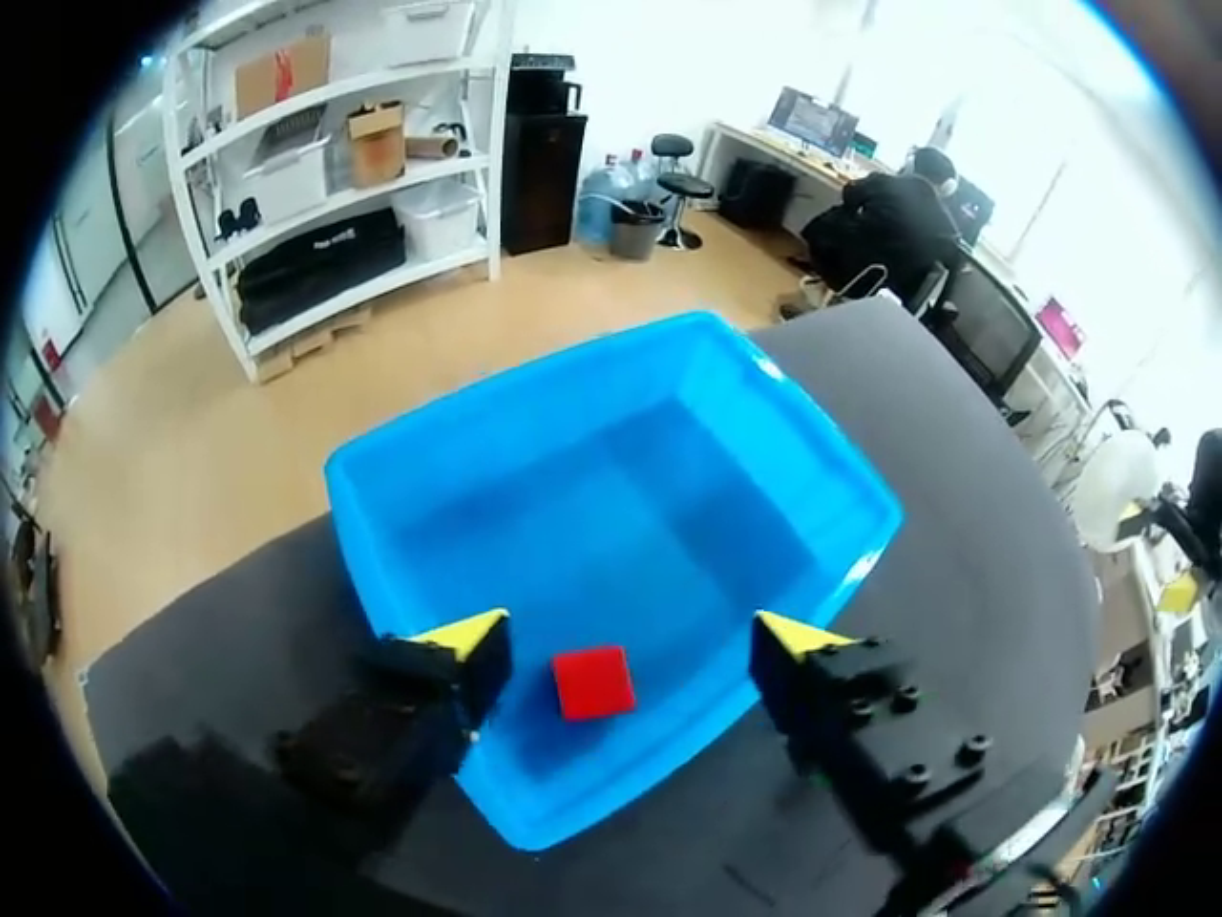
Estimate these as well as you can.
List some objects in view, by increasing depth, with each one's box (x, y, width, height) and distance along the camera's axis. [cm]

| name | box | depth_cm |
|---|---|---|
| red cube | [552, 646, 84, 74] | 14.5 |
| blue plastic bin | [325, 313, 576, 537] | 23.7 |
| white plastic box | [391, 180, 90, 82] | 115.4 |
| white metal shelf | [246, 239, 243, 118] | 125.2 |
| black stool | [651, 134, 63, 116] | 160.5 |
| trash can | [609, 201, 55, 61] | 161.5 |
| black case | [720, 159, 76, 70] | 207.7 |

